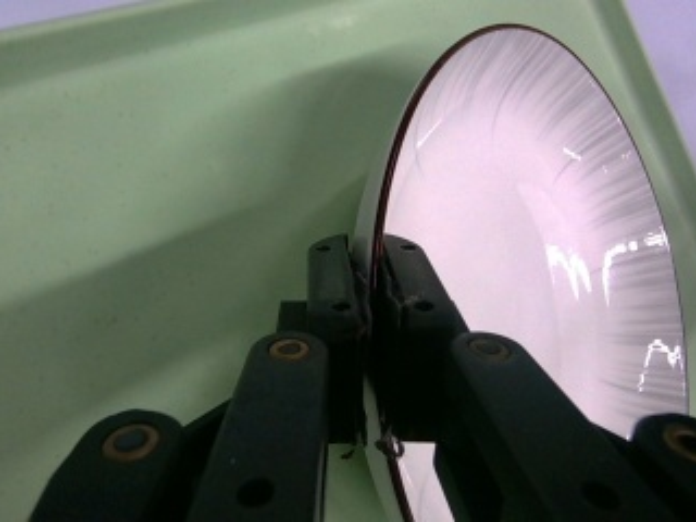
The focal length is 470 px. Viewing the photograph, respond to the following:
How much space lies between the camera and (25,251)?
103mm

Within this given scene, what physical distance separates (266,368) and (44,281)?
0.230ft

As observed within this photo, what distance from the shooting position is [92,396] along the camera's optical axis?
107 millimetres

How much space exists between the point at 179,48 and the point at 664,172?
0.888 feet

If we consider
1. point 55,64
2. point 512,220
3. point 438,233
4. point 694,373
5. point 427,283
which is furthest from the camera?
point 694,373

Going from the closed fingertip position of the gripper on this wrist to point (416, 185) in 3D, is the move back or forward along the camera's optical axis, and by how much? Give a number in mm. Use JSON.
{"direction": "forward", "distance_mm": 46}

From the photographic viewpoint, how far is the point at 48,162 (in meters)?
0.11

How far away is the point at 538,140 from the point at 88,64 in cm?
15.7

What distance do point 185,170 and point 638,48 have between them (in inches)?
10.26

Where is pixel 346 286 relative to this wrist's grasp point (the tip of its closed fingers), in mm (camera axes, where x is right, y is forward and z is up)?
(-3, -24, 3)

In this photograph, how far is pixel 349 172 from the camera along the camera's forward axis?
6.20 inches

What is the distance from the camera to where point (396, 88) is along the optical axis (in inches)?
6.92

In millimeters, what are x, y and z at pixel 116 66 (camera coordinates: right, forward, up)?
(-61, 120, 51)

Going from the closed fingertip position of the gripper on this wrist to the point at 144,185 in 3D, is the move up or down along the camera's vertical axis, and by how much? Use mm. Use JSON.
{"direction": "up", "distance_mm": 27}

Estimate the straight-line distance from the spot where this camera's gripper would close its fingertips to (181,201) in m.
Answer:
0.05

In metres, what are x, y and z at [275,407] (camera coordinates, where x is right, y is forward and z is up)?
(-0.009, 0.060, -0.019)

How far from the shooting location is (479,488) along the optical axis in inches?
2.66

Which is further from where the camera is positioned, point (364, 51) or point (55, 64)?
point (364, 51)

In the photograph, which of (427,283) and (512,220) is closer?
(427,283)

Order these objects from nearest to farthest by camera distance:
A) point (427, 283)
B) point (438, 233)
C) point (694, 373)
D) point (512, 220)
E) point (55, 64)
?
point (427, 283), point (55, 64), point (438, 233), point (512, 220), point (694, 373)

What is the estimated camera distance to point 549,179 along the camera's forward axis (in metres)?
0.19

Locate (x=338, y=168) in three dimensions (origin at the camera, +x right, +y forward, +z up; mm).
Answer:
(-3, 156, 30)

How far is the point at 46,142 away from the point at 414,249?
0.298ft

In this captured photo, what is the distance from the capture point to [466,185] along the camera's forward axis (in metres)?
0.17

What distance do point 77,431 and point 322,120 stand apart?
113 millimetres

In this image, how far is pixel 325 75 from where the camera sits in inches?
6.23
